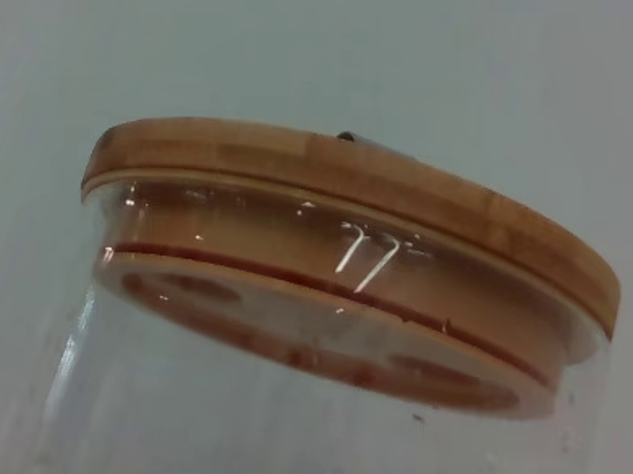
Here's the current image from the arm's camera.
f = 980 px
[request] What is the direct line distance between pixel x=123, y=52 and pixel x=460, y=39, in cm? Just the number.
[reply] 18.3
[request] Estimate how far from the lens pixel x=384, y=240 is. (Unit: cm) Just the number.
[reply] 21.8
[request] For this image, determine the depth of pixel x=261, y=93. (Unit: cm) Just the number.
[reply] 47.8
[request] closer one? pixel x=123, y=52 / pixel x=232, y=201
[reply] pixel x=232, y=201
